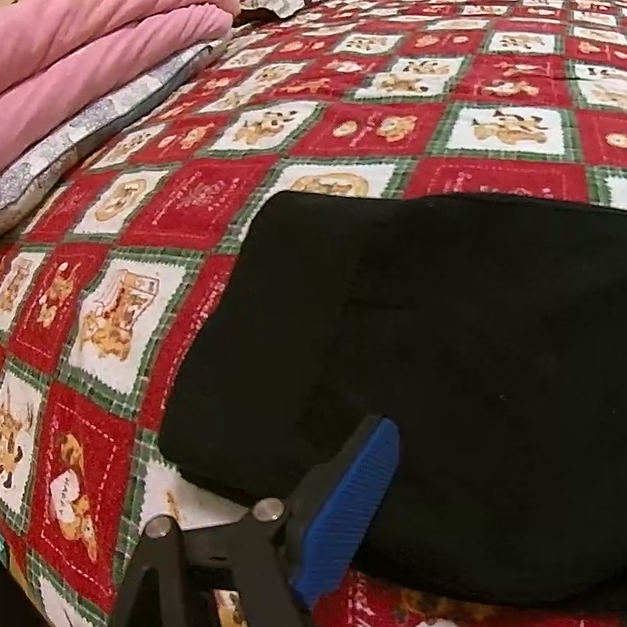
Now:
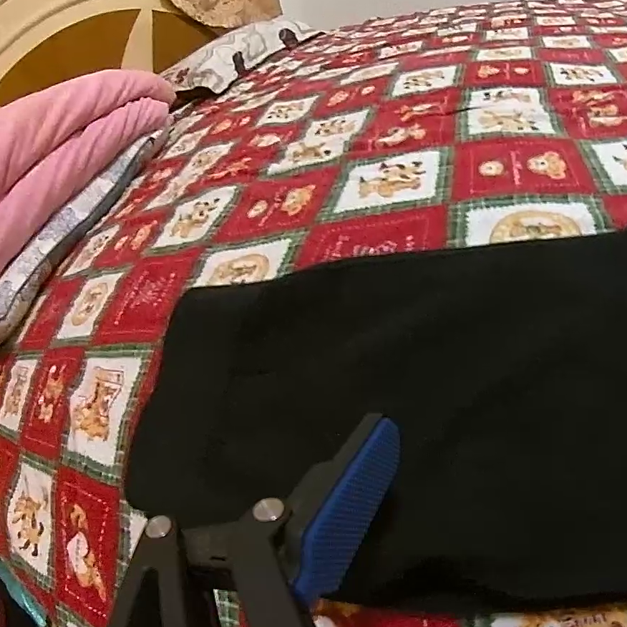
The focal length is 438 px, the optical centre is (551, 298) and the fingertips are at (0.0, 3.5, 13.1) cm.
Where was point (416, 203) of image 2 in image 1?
[546, 157]
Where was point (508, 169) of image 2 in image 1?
out of view
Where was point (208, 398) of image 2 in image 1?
[307, 330]
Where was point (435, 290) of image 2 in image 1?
[615, 248]
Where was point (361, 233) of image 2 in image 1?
[486, 174]
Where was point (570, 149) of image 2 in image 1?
out of view
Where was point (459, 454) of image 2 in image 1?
out of view
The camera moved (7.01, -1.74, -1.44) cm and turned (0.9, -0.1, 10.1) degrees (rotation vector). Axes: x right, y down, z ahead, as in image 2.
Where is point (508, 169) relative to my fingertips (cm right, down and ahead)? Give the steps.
Same point in image 1: out of view, so can't triangulate
Depth by eye ≈ 29.9 cm
Right of the camera ≈ -3.0 cm
Down from the camera ≈ -9.1 cm
Offset = (right, down, depth) - fingertips = (-3.0, -9.1, 29.9) - (0.0, 3.5, 13.1) = (-3.0, -12.6, 16.8) cm
Between the fingers? no
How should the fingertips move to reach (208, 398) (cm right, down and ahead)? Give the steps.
Same point in image 1: (307, 330)
Lens distortion: too large to triangulate
Depth by eye ≈ 14.3 cm
Right of the camera ≈ -14.9 cm
Down from the camera ≈ 4.3 cm
Offset = (right, down, depth) - fingertips = (-14.9, 4.3, 14.3) - (0.0, 3.5, 13.1) = (-14.9, 0.8, 1.2) cm
Between the fingers? no
